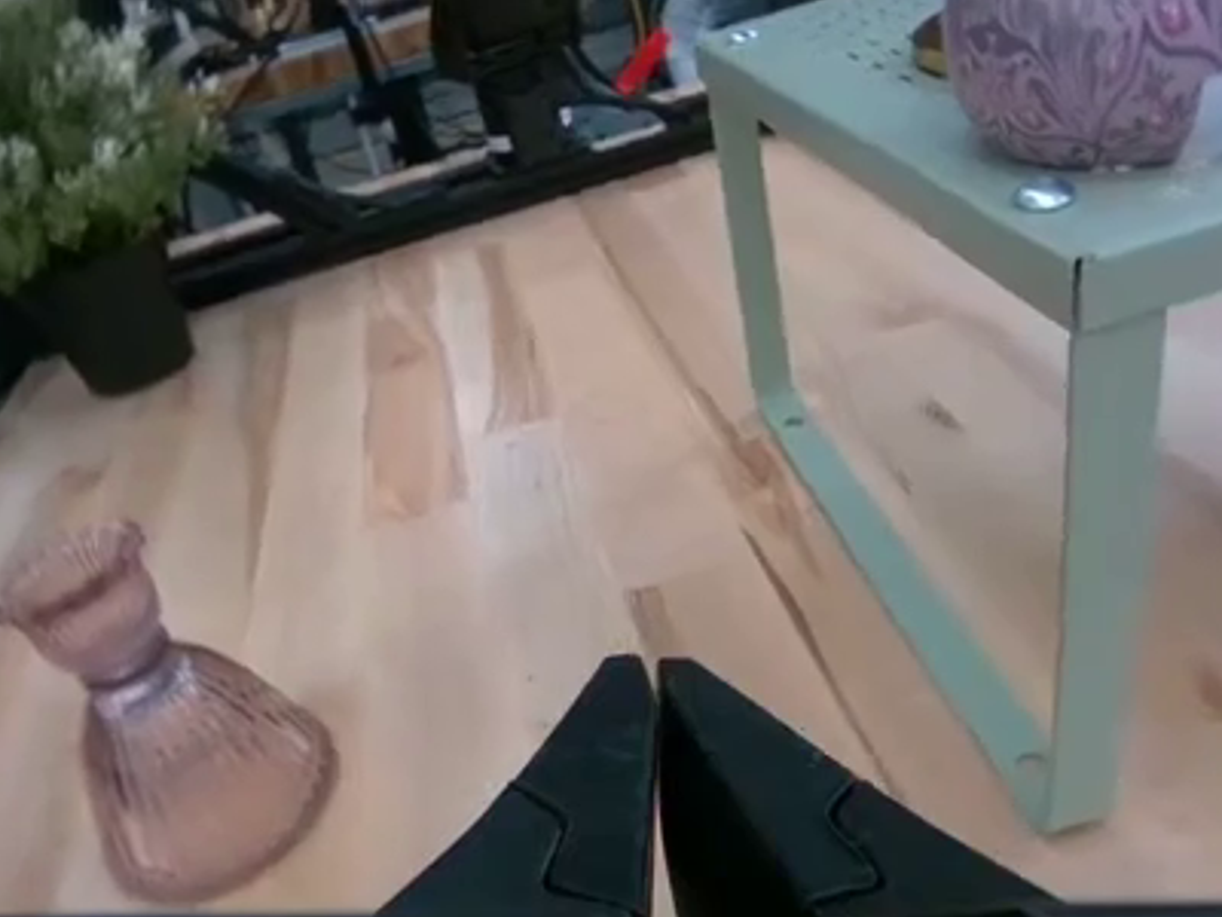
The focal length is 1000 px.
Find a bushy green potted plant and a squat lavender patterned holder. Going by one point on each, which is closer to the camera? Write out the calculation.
Bushy green potted plant: at (13, 136), depth ≈ 44.8 cm
Squat lavender patterned holder: at (209, 756), depth ≈ 24.6 cm
Compare the depths: 24.6 < 44.8
Closer to the camera: squat lavender patterned holder
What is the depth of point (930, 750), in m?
0.244
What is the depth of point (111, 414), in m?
0.537
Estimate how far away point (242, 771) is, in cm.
25.1
